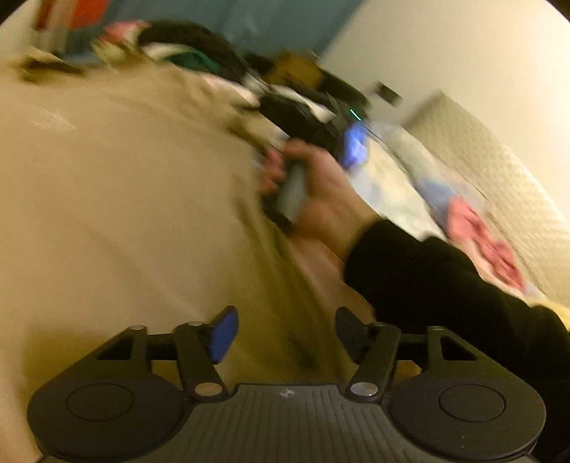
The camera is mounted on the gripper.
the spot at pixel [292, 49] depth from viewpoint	149.5 cm
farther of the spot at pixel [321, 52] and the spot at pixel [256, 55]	the spot at pixel [321, 52]
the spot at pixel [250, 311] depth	18.4 cm
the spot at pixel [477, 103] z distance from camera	106.1 cm
